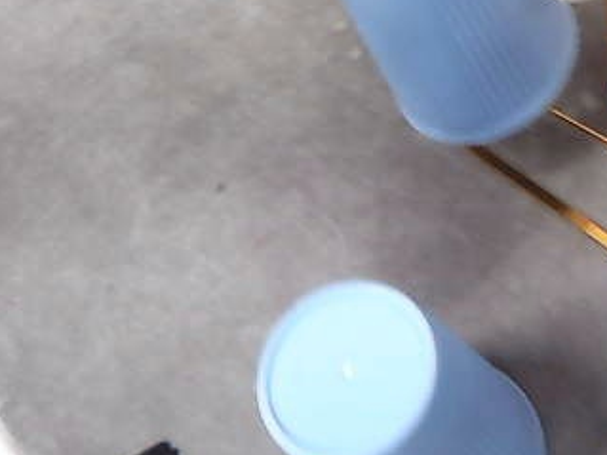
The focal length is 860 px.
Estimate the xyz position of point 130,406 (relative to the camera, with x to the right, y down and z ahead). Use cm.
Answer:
(-7.8, 8.2, 40.4)

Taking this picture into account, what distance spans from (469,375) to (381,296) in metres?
0.036

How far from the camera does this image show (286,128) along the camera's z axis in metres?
0.447

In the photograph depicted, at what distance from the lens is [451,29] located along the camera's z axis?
0.981 feet

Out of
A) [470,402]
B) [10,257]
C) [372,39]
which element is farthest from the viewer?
[10,257]

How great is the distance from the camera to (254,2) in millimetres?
500

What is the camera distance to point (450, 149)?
40.1 cm

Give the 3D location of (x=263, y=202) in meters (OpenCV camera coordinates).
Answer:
(-0.019, -0.012, 0.430)

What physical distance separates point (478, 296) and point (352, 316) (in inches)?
4.74

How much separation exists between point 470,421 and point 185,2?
0.349 metres

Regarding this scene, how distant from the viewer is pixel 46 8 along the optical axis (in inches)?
22.38

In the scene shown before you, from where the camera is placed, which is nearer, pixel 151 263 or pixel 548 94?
pixel 548 94

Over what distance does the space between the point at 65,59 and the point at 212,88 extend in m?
0.108

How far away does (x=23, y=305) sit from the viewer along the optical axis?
458 millimetres

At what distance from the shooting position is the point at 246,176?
0.442 meters

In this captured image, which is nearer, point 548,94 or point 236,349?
point 548,94

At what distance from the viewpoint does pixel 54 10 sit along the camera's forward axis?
0.564m

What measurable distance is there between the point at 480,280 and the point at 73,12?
326mm

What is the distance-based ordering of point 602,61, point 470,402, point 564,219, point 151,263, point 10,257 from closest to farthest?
point 470,402, point 564,219, point 602,61, point 151,263, point 10,257

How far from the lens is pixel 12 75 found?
21.63 inches

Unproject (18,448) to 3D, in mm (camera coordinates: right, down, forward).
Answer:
(-129, 102, 417)

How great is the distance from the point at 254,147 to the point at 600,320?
20.1cm
